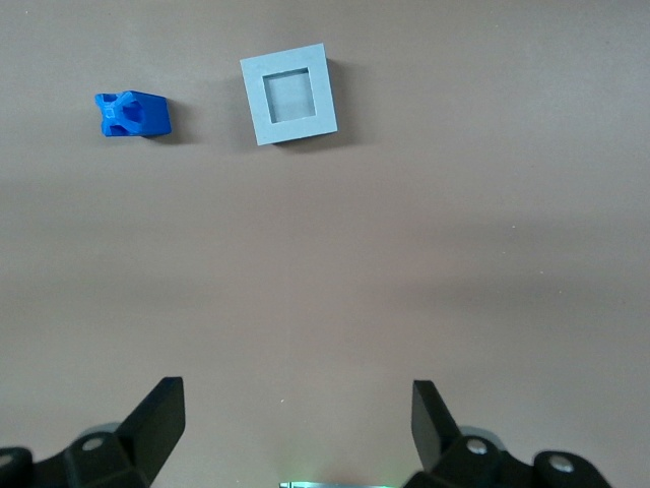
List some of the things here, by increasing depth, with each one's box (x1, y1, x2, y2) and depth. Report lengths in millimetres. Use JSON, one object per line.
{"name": "blue plastic block", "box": [241, 44, 337, 145], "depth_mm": 429}
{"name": "blue plastic block", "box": [94, 90, 172, 137], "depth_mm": 433}

